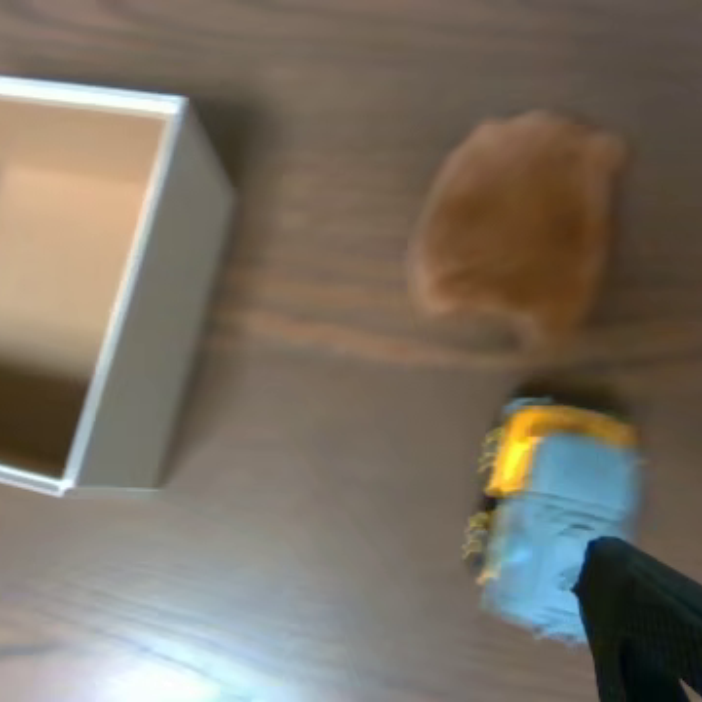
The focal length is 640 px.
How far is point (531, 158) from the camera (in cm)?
28.9
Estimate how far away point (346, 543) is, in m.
0.335
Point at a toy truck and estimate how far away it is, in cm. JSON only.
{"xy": [554, 515], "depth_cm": 25.8}
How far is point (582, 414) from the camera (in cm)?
28.8
